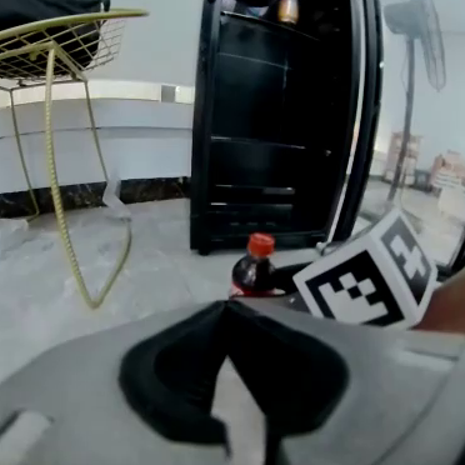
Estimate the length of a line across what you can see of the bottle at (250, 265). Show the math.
True size ≈ 4.6 cm
Edge pixels: (235, 265), (271, 265)
Apparent size = 271 − 235 = 36 px
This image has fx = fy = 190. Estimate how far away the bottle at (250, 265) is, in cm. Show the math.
Distance = focal length × true size / apparent size = 190 × 4.6 / 36 = 24.3 cm
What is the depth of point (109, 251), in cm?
41.6
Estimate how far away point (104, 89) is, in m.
0.656
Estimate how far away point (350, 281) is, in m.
0.087
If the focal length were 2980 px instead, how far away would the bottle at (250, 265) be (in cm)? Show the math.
Distance = focal length × true size / apparent size = 2980 × 4.6 / 36 = 380.8 cm
